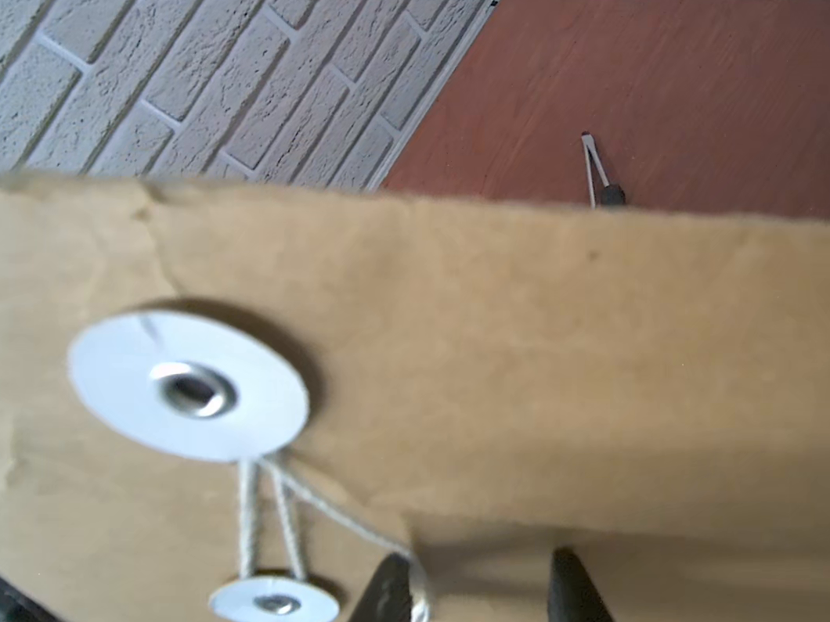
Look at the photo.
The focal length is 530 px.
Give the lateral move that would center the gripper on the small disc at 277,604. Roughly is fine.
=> 4 cm to the left
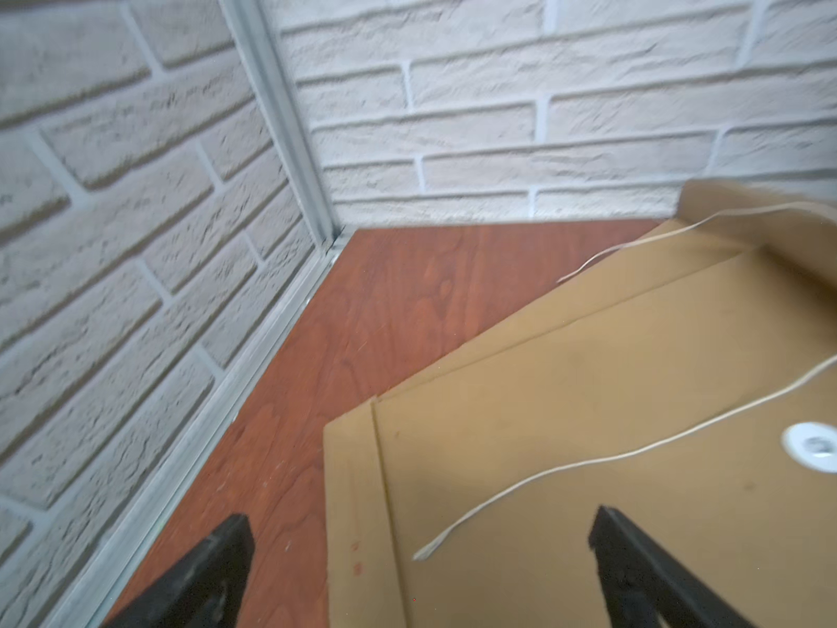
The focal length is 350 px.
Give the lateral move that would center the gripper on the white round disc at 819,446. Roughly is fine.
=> 20 cm to the right
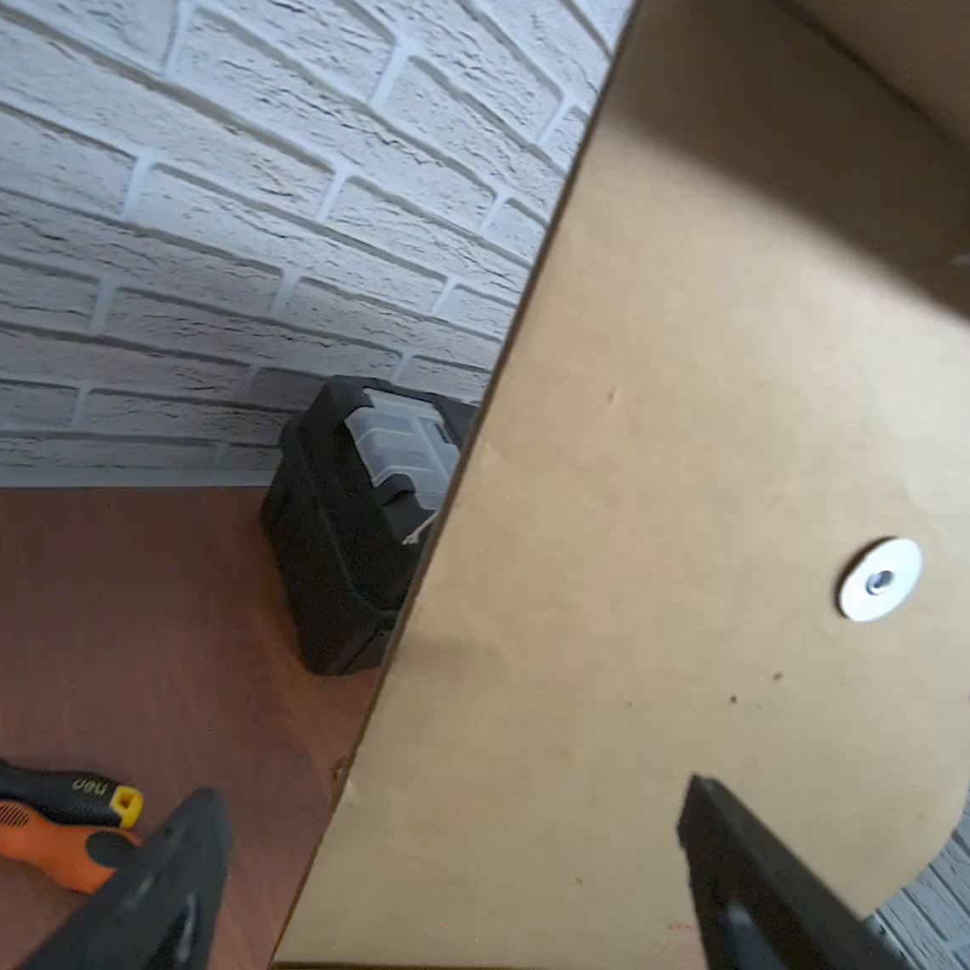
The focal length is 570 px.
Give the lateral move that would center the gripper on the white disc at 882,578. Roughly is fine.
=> 12 cm to the right
